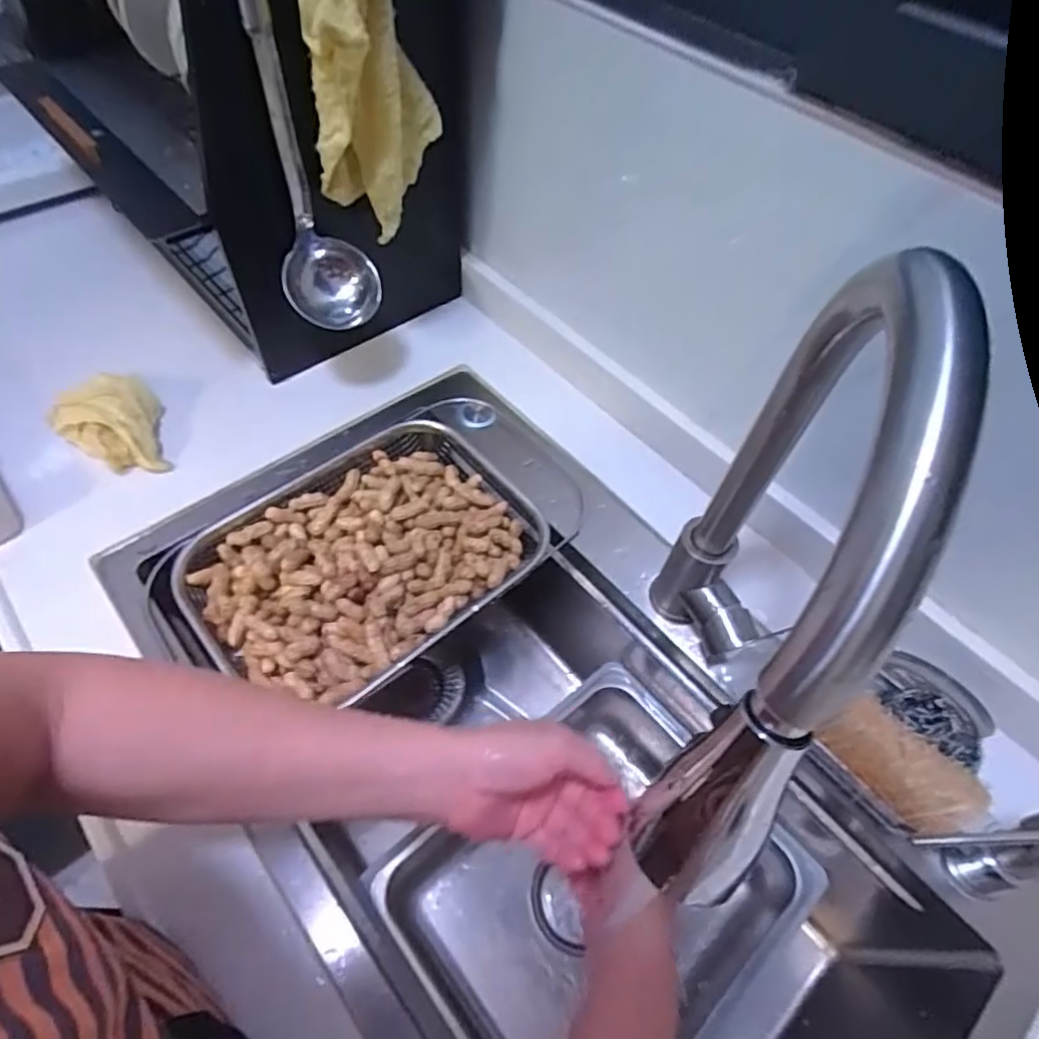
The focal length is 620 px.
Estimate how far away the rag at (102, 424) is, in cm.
57.2
